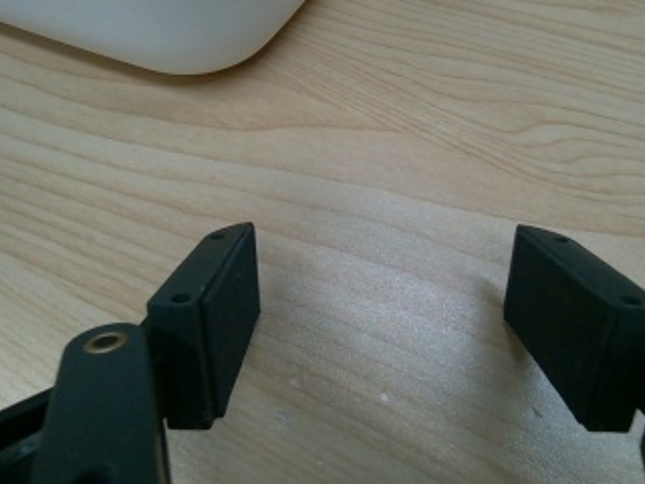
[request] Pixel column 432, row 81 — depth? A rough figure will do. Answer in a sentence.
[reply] Pixel column 432, row 81 lies at roughly 142 mm from the camera.
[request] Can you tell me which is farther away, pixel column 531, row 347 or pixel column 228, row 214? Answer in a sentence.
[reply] Comparing pixel column 531, row 347 with pixel column 228, row 214, the object at greater depth is pixel column 228, row 214.
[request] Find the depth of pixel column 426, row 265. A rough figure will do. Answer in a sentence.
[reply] In camera coordinates, pixel column 426, row 265 has a depth of 110 mm.
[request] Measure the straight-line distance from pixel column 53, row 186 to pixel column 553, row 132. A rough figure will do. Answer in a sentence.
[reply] The segment joining pixel column 53, row 186 and pixel column 553, row 132 has a length of 148 mm.
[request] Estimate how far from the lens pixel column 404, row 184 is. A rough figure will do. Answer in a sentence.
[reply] Pixel column 404, row 184 appears at a camera distance of 122 mm.
